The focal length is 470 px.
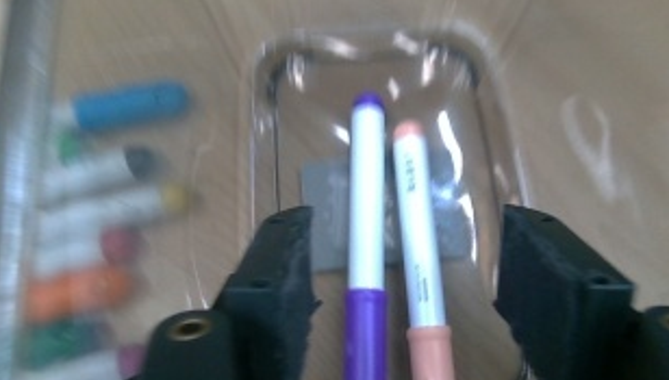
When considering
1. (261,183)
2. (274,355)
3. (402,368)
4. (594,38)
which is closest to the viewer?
(274,355)

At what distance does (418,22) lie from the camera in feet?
0.800

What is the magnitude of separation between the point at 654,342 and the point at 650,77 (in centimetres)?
22.4

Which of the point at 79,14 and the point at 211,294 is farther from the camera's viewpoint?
the point at 79,14

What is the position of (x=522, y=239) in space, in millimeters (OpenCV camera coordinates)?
(36, 10, 89)

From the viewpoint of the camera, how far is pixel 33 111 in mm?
89

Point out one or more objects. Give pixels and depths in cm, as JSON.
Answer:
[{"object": "purple marker", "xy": [368, 263], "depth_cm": 18.7}, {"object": "pink marker", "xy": [422, 285], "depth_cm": 18.3}]

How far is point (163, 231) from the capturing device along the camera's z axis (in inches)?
8.45

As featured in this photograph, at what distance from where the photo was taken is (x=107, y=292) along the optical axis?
20.2 cm

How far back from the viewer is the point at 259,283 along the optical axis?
0.244 feet

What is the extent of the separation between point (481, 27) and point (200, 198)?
163 millimetres

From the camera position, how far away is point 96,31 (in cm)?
25.0

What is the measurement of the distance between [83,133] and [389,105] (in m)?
0.142

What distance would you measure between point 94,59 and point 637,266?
277 millimetres

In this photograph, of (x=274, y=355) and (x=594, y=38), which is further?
(x=594, y=38)

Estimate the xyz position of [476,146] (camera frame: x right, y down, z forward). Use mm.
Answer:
(68, -21, 222)

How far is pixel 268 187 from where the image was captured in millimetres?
218

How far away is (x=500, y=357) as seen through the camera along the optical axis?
0.625 feet
